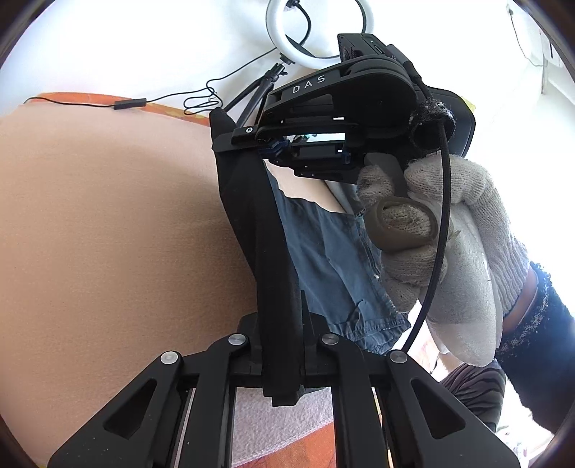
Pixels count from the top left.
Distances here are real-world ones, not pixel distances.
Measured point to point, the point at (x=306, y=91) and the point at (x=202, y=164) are 26cm apart.
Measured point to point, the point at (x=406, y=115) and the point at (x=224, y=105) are 50cm apart.
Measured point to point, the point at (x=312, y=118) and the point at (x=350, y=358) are 13cm apart.
